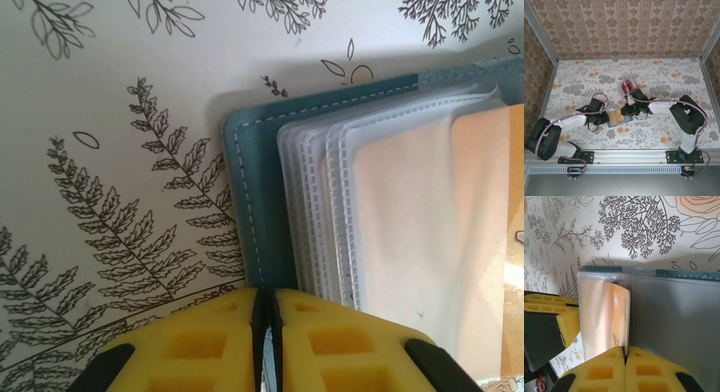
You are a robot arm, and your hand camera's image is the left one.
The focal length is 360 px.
EE-frame vertical error the card holder near 250,200 (centimeters): 2.9 up
L/R offset to the card holder near 250,200 (centimeters): 0.5 left
